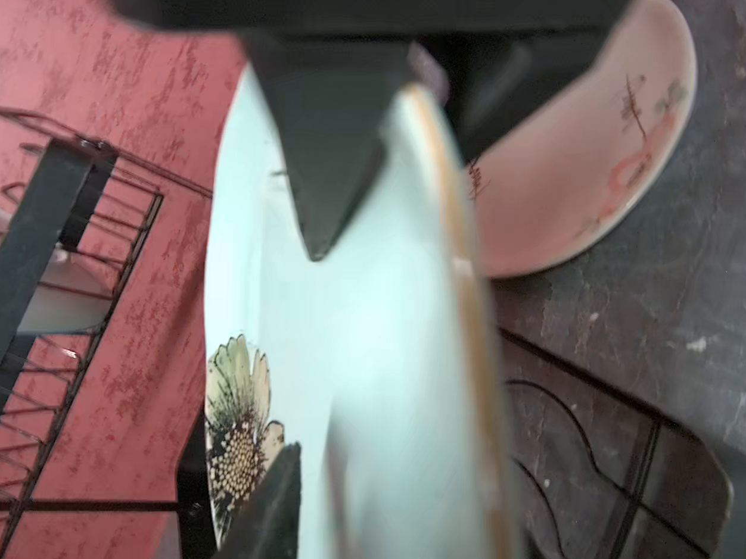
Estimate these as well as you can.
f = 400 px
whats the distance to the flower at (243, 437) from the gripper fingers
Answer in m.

0.109

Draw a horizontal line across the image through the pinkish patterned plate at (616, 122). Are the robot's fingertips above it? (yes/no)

no

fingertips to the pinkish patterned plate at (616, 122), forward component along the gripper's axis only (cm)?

17.1

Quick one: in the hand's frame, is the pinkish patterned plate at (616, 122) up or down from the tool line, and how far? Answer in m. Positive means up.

0.038

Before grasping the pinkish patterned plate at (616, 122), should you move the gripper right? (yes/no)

yes

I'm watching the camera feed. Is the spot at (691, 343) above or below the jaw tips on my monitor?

above

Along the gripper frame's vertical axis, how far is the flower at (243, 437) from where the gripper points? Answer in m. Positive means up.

-0.069

